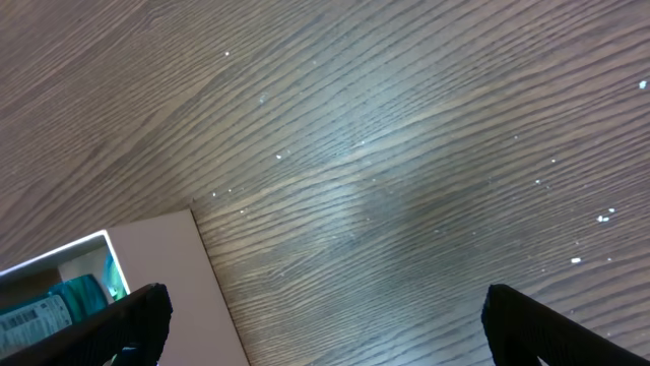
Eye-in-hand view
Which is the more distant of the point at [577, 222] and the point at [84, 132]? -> The point at [84, 132].
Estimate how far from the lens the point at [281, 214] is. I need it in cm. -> 31.0 centimetres.
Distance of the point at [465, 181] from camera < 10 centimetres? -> Nope.
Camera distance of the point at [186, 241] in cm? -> 30.8 centimetres.
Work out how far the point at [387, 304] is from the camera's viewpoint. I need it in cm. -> 29.5 centimetres.
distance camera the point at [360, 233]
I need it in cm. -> 29.6 centimetres.
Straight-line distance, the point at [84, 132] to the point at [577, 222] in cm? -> 47.5 centimetres.
